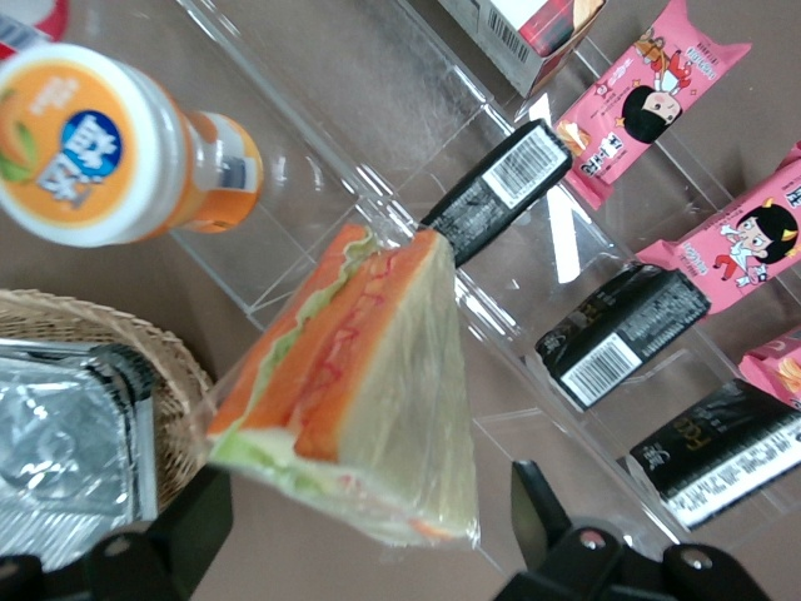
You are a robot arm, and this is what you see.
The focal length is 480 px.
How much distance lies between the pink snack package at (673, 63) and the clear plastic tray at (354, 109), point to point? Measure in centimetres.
20.2

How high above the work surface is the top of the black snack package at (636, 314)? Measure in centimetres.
14.4

